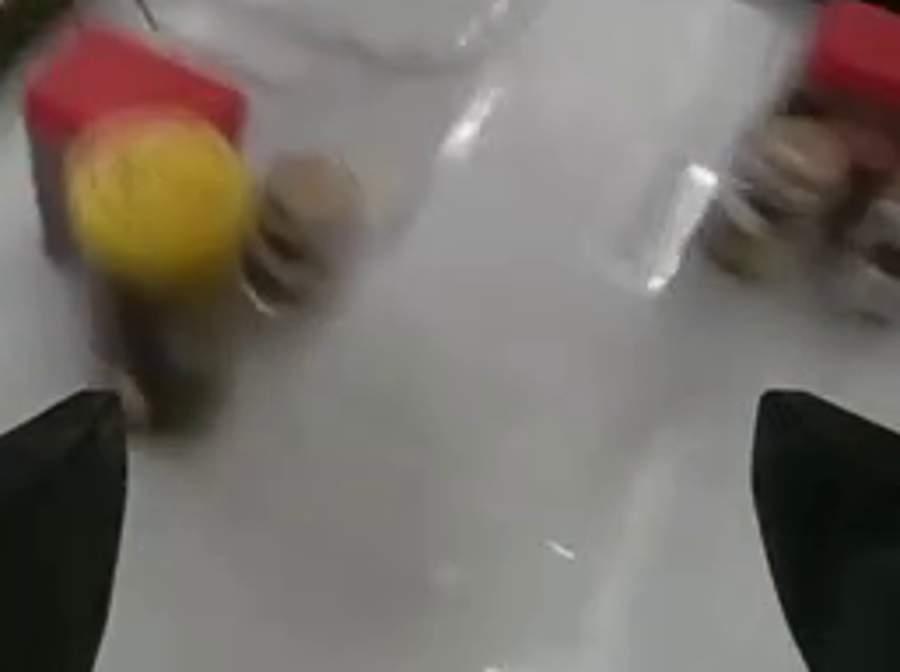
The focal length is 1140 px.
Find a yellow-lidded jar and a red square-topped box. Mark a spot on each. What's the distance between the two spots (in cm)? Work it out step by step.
Yellow-lidded jar: at (155, 169), depth ≈ 31.6 cm
Red square-topped box: at (103, 78), depth ≈ 36.4 cm
Difference across the image ≈ 4.1 cm
Depth difference = 36.4 - 31.6 = 4.8 cm
Distance = √(difference across the image² + depth difference²) = √(4.1² + 4.8²) = 6.3 cm
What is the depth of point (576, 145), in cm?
49.1
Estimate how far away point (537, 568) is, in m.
0.373
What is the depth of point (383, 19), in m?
0.521
